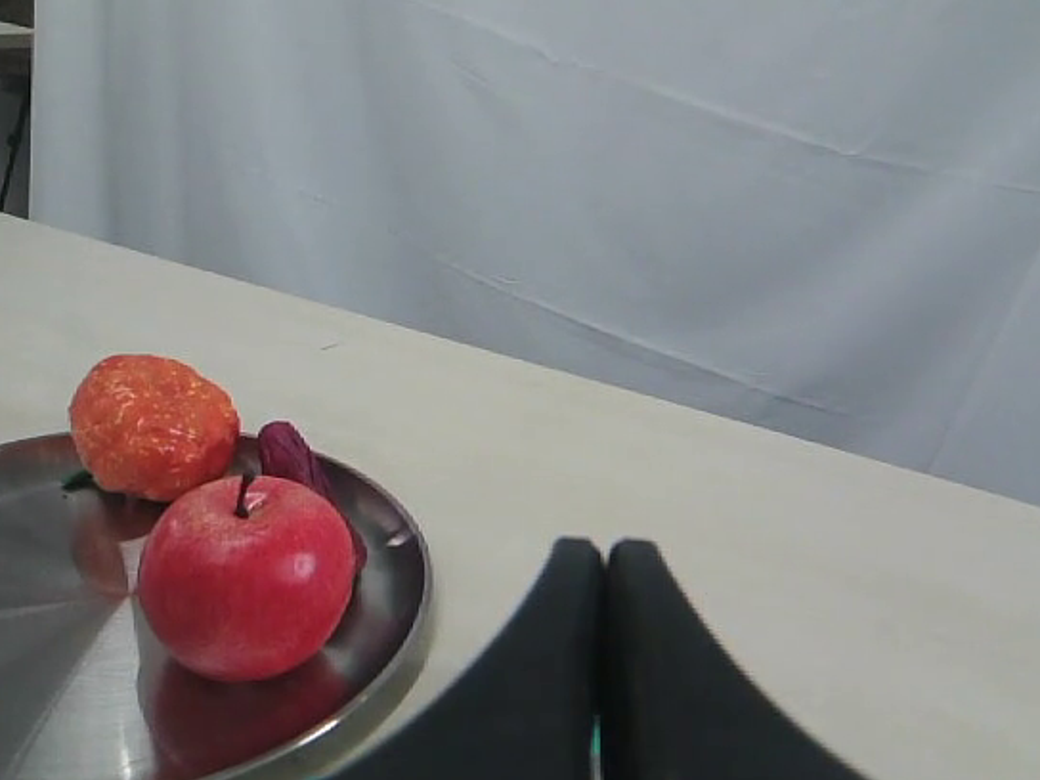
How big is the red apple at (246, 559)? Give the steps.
Real size ≈ 8.0 cm
Opposite edges: (246, 478), (246, 679)
Apparent size = 679 − 478 = 201 px
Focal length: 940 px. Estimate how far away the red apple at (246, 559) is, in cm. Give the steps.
Depth = focal length × real size ÷ apparent size = 940 × 8.0 ÷ 201 = 37.4 cm
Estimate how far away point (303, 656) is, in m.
0.387
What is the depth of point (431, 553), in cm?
49.4
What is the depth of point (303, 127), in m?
1.111
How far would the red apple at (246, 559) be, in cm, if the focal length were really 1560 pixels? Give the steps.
Depth = focal length × real size ÷ apparent size = 1560 × 8.0 ÷ 201 = 62.1 cm
